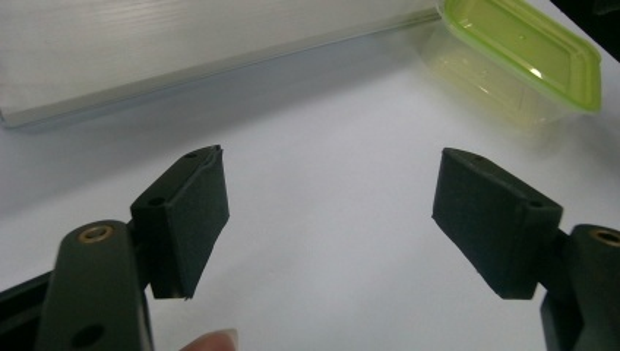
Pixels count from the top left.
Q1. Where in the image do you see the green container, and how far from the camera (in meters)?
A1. (528, 50), 0.271 m

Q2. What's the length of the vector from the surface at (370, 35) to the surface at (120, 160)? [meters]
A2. 0.234

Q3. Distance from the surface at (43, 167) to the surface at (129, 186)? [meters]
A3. 0.041

